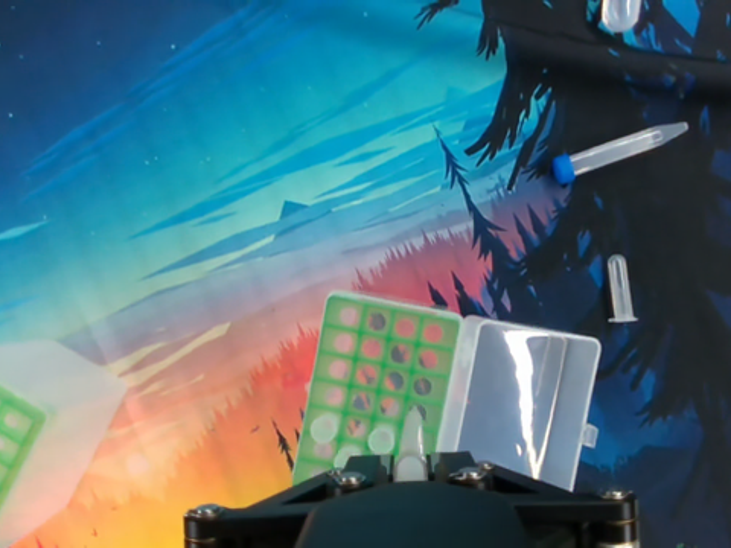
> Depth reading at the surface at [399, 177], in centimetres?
55.6
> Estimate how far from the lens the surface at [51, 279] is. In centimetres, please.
59.3
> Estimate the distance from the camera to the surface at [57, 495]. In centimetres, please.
57.8
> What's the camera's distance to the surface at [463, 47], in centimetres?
54.3
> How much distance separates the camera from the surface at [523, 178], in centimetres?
54.3
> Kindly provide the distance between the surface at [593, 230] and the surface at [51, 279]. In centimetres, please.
44.6
